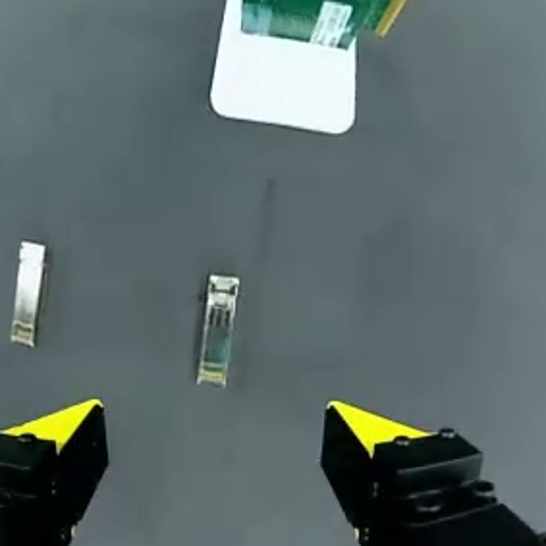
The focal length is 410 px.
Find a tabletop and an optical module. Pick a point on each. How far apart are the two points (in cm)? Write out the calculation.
Tabletop: pixel (89, 78), depth ~ 21.9 cm
Optical module: pixel (217, 330), depth ~ 20.8 cm
Difference in the image plane ~ 16.6 cm
Depth difference = 21.9 - 20.8 = 1.1 cm
Distance = sqrt(difference in the image plane**2 + depth difference**2) = sqrt(16.6**2 + 1.1**2) = 16.6 cm
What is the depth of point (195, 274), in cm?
21.2
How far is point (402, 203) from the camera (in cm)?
21.4
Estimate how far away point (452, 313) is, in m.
0.210
